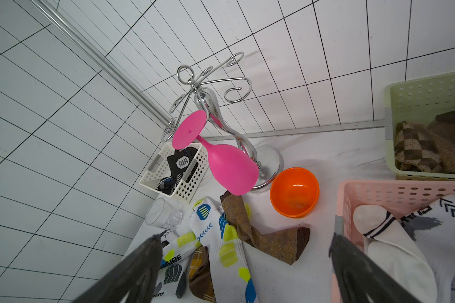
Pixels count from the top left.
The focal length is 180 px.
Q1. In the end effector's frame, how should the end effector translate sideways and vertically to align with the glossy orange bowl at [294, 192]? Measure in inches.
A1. 4.8 right, 7.9 down

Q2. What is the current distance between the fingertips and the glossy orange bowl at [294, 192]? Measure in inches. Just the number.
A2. 14.3

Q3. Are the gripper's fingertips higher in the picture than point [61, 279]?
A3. yep

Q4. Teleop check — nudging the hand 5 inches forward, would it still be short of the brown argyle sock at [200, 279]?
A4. yep

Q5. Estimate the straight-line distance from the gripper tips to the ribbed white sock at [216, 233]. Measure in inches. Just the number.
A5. 16.7

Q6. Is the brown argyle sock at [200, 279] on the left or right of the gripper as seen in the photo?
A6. left

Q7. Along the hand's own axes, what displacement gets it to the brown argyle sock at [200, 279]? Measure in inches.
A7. 4.1 left, 13.7 down, 6.7 forward

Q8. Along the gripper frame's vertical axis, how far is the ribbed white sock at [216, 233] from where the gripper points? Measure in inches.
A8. 12.7 down

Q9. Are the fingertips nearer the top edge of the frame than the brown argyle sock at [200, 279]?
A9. yep

